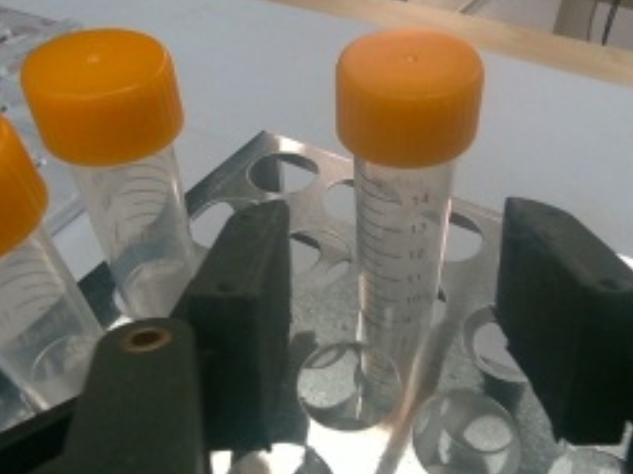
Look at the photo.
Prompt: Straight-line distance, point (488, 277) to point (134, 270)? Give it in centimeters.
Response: That's roughly 7.3 cm.

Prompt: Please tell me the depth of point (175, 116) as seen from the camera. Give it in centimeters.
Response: I'd say 8.6 cm.

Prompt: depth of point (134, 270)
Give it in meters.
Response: I'd estimate 0.103 m.

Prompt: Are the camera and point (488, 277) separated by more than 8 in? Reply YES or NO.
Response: NO.

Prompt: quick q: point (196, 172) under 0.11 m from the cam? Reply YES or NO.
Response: NO.

